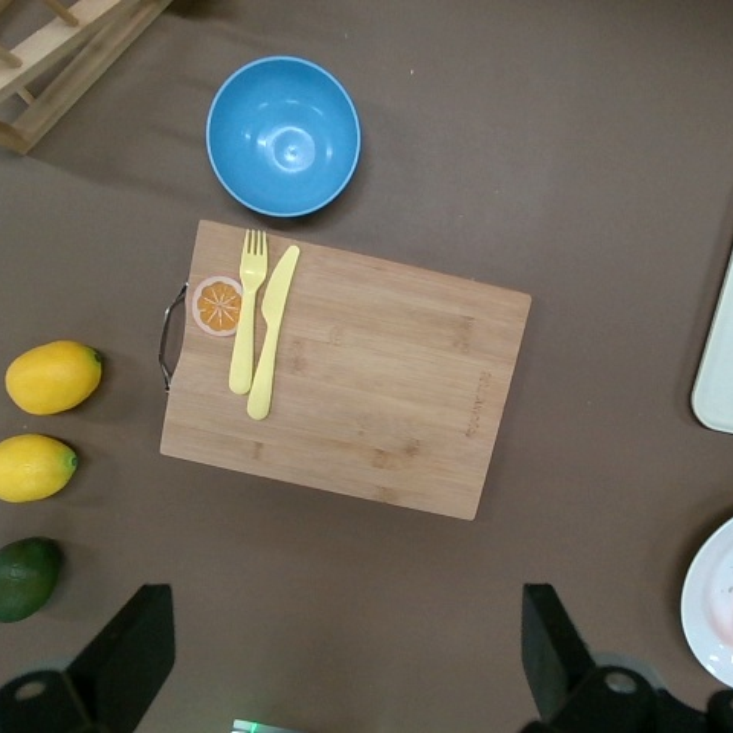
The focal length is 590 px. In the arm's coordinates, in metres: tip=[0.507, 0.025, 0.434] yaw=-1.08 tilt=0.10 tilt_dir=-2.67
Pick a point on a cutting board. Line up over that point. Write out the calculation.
Cutting board: at (397, 355)
Going straight down, the gripper lands at: (377, 356)
Offset right in the image ~ 0.020 m
Offset up in the image ~ 0.002 m
Image right, in the arm's axes = (cos(yaw), sin(yaw)) = (cos(-1.08), sin(-1.08)) = (0.471, -0.882)
Image up, in the arm's axes = (-sin(yaw), cos(yaw)) = (0.882, 0.471)
Move = offset right * image right + offset up * image up = 0.020 * (0.471, -0.882) + 0.002 * (0.882, 0.471) = (0.011, -0.017) m
Goal = tip + move = (0.507, 0.025) + (0.011, -0.017) = (0.518, 0.008) m
Length of the move = sqrt(0.011**2 + (-0.017)**2) = 0.02025 m
Lined up before moving (within 0.02 m)? 0.02025 >= 0.02, so no
